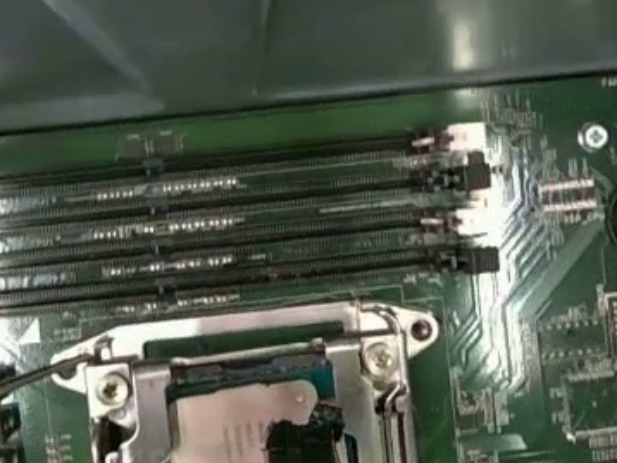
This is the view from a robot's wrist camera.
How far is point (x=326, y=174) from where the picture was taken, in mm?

I'd say 181 mm.

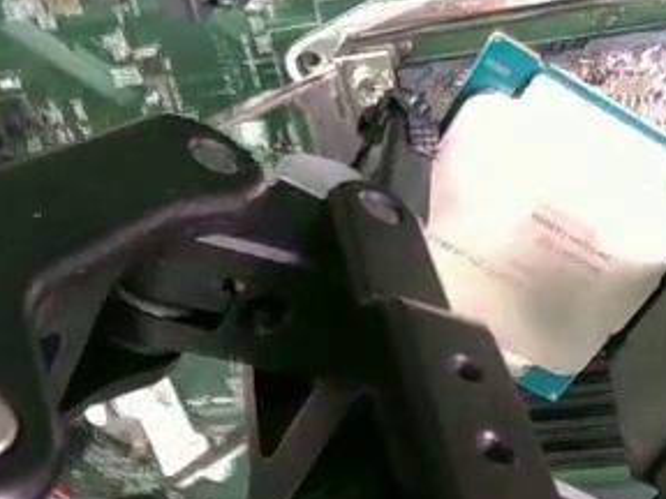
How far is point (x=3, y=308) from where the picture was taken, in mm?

I'd say 77 mm.

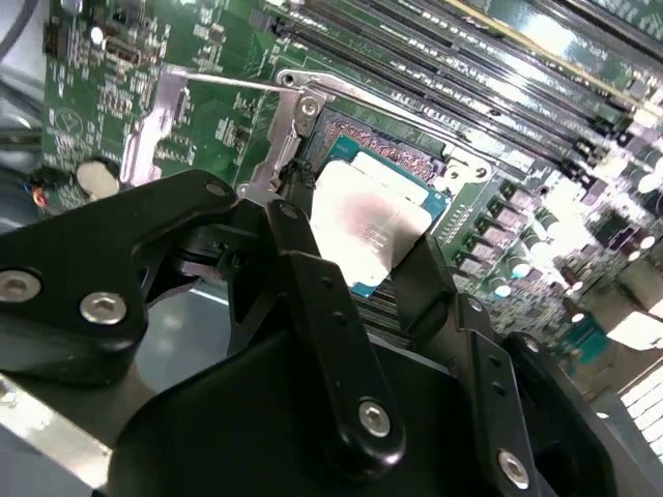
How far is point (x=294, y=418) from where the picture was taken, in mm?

I'd say 66 mm.

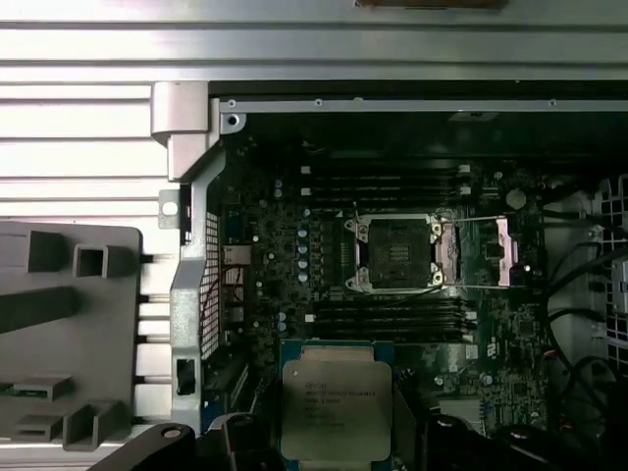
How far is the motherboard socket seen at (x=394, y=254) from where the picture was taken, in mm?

I'd say 370 mm.

